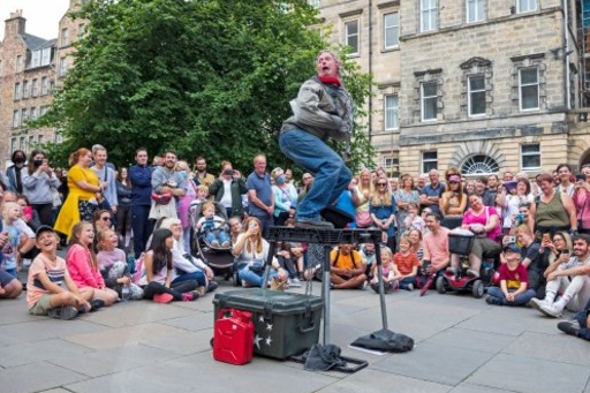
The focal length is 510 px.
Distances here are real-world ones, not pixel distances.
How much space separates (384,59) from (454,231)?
26.2m

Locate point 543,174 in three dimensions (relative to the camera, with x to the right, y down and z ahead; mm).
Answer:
(4238, -373, 8540)

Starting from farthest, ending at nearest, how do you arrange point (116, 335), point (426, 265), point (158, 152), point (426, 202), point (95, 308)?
1. point (158, 152)
2. point (426, 202)
3. point (426, 265)
4. point (95, 308)
5. point (116, 335)

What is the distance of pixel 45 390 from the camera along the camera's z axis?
139 inches

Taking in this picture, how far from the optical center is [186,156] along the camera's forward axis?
52.9 feet

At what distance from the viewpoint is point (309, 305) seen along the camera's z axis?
4.69m

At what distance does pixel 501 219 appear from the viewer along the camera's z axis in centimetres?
1036

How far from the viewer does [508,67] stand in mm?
26508

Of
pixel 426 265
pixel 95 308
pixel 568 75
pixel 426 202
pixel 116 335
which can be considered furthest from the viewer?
pixel 568 75

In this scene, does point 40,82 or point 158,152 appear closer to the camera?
point 158,152

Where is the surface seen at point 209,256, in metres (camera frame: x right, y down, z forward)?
(-1.55, 1.08, 9.34)

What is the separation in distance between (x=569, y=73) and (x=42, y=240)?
88.8ft

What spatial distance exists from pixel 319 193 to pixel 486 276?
5493 mm

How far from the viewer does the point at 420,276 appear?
9.31 meters

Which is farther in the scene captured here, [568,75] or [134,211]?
[568,75]

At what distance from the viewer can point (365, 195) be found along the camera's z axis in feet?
33.3

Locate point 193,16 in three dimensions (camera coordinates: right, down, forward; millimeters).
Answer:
(-3412, -6027, 17208)

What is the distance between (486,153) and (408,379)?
82.1 feet

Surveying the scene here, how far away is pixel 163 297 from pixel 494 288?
5094mm

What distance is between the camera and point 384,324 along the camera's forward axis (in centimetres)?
498

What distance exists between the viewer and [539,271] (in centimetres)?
794

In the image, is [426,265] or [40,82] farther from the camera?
[40,82]

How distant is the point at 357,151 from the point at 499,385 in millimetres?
16500
